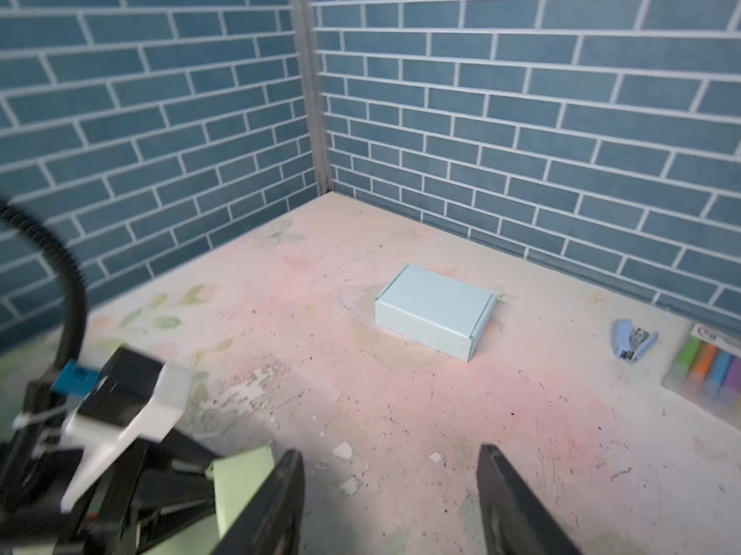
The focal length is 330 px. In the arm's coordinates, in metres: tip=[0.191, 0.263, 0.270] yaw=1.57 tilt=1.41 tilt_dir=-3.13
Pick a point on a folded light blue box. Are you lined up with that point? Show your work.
Folded light blue box: at (433, 312)
Spot straight below the gripper: below the image
Error right in the image ≈ 0.059 m
Error up in the image ≈ 0.296 m
Image right, in the arm's axes = (cos(yaw), sin(yaw)) = (cos(1.57), sin(1.57)) = (0.001, 1.000)
Image up, in the arm's axes = (-sin(yaw), cos(yaw)) = (-1.000, 0.001)
Move = error right × image right + error up × image up = 0.059 × (0.001, 1.000) + 0.296 × (-1.000, 0.001) = (-0.296, 0.059) m
Target = tip + move = (0.191, 0.263) + (-0.296, 0.059) = (-0.105, 0.322) m
Distance to move = √((-0.296)² + 0.059²) = 0.302 m
Lined up (within 0.02 m)? 0.302 ≥ 0.02, so no
